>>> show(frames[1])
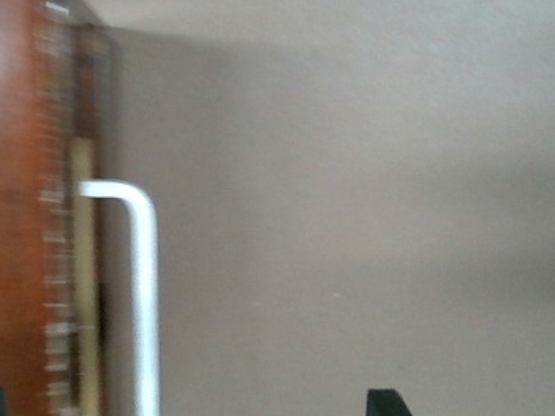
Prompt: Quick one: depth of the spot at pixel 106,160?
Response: Roughly 379 millimetres.

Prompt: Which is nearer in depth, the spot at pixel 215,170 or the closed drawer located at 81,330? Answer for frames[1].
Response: The closed drawer located at 81,330.

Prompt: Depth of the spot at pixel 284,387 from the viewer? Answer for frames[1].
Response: Roughly 486 millimetres.

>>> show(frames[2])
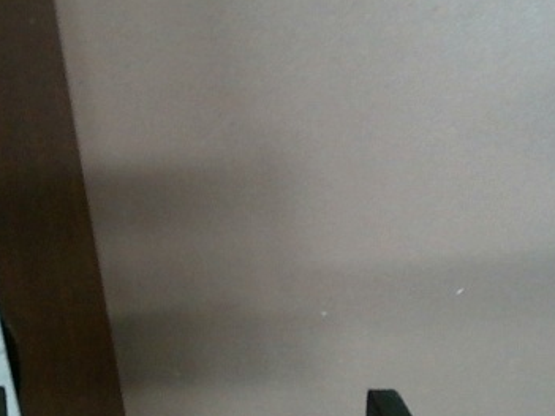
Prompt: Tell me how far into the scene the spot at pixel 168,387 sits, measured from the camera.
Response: Roughly 311 millimetres.

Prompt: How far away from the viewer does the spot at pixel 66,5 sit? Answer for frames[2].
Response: Roughly 276 millimetres.

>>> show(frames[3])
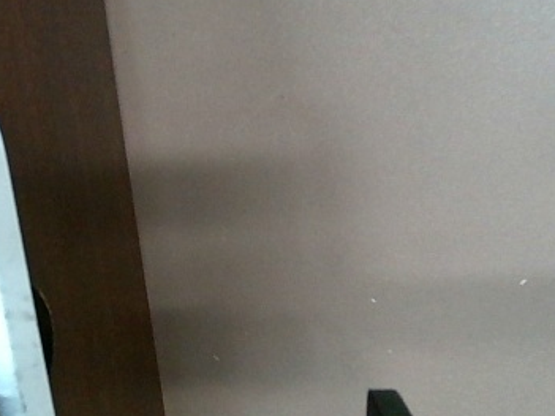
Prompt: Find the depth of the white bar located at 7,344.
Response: Roughly 130 millimetres.

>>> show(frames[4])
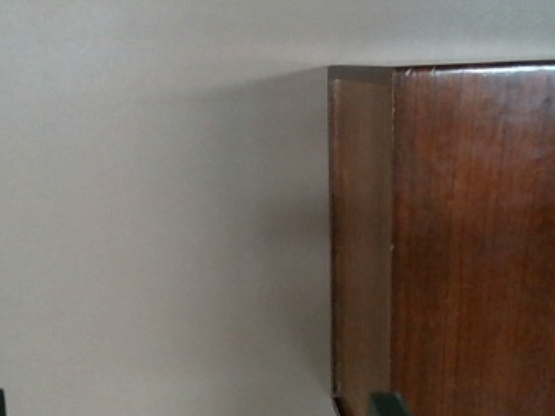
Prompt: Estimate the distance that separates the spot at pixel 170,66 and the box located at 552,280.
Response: Roughly 366 millimetres.

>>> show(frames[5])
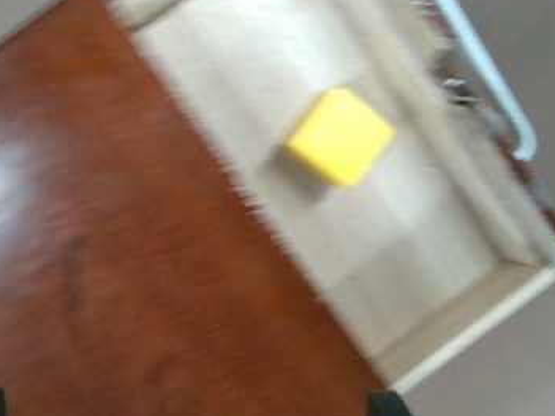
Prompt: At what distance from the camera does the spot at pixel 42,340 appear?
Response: Roughly 351 millimetres.

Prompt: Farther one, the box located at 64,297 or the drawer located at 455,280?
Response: The drawer.

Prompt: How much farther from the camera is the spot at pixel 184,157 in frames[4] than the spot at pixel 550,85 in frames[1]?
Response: 112 millimetres.

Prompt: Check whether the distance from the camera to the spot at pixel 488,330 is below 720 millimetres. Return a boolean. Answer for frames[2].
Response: True

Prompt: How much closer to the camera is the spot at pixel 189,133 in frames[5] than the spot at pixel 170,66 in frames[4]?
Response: 220 millimetres.

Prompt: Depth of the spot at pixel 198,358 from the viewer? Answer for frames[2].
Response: Roughly 306 millimetres.

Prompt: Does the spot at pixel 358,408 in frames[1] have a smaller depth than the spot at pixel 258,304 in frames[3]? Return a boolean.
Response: False

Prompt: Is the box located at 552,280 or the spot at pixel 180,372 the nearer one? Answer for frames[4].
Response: The box located at 552,280.

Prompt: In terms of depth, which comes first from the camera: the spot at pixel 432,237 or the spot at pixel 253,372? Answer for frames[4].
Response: The spot at pixel 432,237.

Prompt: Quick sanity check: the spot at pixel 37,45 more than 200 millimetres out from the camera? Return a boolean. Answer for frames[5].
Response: True

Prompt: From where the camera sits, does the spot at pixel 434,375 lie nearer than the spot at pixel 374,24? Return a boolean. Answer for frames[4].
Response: True

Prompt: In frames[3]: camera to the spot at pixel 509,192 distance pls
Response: Roughly 260 millimetres.

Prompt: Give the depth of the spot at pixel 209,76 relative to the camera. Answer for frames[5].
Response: Roughly 557 millimetres.

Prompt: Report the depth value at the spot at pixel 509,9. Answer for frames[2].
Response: Roughly 260 millimetres.

